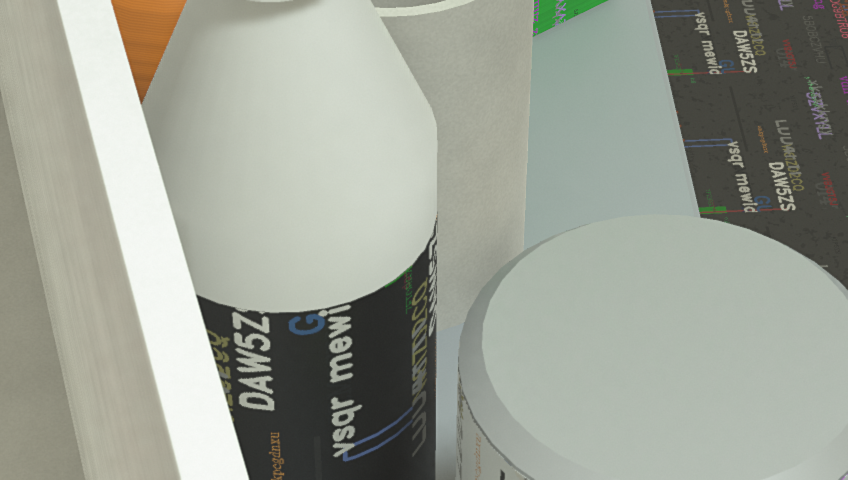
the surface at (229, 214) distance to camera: 15.1in
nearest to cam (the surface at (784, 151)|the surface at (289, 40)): The surface at (289, 40)
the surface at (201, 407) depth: 8.8in
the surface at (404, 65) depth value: 15.6in
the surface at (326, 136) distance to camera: 14.9in
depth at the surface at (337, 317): 15.7in
